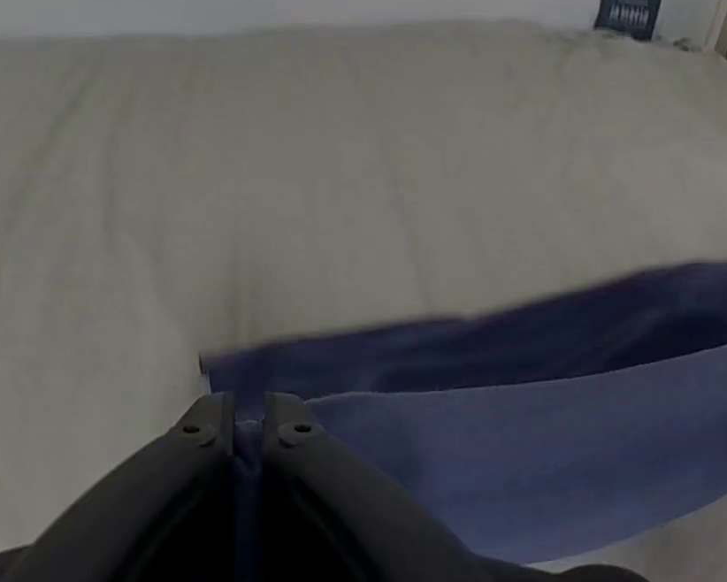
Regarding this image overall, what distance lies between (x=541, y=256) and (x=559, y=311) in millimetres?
66

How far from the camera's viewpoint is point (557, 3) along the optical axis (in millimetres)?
850

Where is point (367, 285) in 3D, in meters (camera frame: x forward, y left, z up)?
(0.416, -0.003, 0.005)

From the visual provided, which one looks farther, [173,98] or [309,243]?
[173,98]

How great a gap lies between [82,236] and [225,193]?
142mm

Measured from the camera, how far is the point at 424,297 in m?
0.415

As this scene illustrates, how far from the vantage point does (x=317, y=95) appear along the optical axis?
59.4cm

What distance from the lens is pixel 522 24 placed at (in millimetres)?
829

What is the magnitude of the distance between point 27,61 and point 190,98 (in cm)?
32.3

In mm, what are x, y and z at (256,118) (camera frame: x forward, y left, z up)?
(549, 122, 201)

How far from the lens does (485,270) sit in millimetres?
442

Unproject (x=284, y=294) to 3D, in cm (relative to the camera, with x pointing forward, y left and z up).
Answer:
(39.8, 6.2, -0.3)

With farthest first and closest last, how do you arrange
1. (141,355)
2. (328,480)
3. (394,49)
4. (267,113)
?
(394,49) > (267,113) > (141,355) > (328,480)

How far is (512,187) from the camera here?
51.8 cm

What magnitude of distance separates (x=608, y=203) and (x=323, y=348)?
36.2cm

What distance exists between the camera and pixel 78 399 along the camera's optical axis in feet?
1.023

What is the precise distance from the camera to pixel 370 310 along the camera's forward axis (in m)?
0.401

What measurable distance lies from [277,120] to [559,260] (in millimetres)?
344

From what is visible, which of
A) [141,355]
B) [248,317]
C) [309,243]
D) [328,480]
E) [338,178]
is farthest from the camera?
[338,178]

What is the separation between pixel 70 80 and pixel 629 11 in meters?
1.094

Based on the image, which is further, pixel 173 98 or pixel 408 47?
pixel 408 47

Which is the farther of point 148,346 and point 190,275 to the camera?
point 190,275

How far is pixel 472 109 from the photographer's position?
0.608 m
